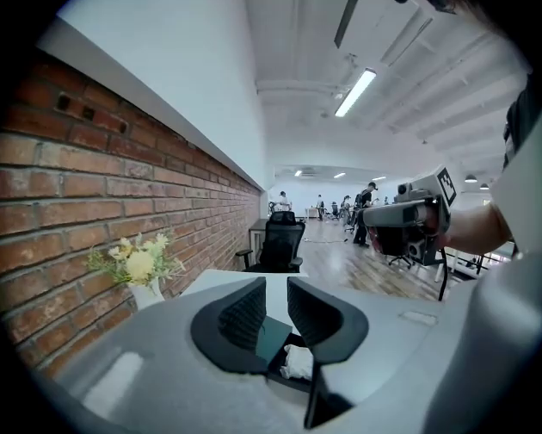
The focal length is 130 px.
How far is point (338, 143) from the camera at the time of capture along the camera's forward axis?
285.2cm

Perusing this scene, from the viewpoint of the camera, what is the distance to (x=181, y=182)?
19.92 inches

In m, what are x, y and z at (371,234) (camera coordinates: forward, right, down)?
(0.188, 0.171, 0.031)

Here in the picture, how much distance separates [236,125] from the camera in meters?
0.79

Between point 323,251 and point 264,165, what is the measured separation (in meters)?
2.35

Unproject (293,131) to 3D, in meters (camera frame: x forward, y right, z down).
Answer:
(2.860, 0.566, -2.149)

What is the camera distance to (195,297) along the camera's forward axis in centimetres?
6.8

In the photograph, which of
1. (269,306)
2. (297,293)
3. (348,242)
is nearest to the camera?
(297,293)

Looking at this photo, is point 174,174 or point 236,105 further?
point 236,105

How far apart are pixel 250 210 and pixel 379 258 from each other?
2816 mm

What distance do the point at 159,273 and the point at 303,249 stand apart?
10.224ft

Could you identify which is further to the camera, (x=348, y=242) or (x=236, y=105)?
(x=348, y=242)

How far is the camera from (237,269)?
1350mm

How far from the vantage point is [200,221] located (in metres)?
0.67

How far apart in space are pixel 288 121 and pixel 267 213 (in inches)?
91.13

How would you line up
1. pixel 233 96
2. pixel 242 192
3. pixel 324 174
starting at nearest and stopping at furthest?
pixel 233 96
pixel 242 192
pixel 324 174

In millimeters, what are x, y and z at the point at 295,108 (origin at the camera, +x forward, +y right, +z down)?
(2119, 487, -2198)

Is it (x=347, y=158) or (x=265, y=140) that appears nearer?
(x=265, y=140)

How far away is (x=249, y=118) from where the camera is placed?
1164mm

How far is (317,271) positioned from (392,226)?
2.20m

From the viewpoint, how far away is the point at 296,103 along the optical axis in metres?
1.97

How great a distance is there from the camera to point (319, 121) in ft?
8.56

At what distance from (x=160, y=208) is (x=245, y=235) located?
53.52 inches
